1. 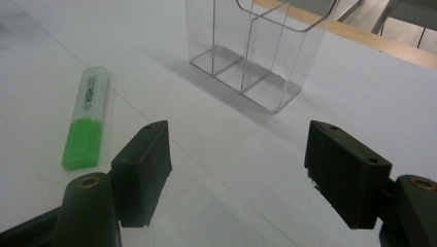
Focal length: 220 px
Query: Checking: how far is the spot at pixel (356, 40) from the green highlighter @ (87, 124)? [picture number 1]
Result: ~16.0 inches
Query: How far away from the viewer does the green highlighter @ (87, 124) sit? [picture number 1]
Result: ~7.3 inches
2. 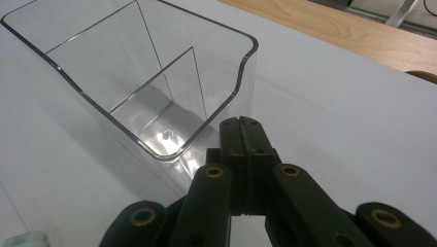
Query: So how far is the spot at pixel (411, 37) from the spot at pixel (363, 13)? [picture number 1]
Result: ~15.3 inches
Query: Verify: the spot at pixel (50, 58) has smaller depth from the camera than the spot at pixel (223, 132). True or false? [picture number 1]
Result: false
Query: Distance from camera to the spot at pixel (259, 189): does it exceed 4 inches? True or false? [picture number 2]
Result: false
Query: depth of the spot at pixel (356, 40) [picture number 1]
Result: ~14.3 inches
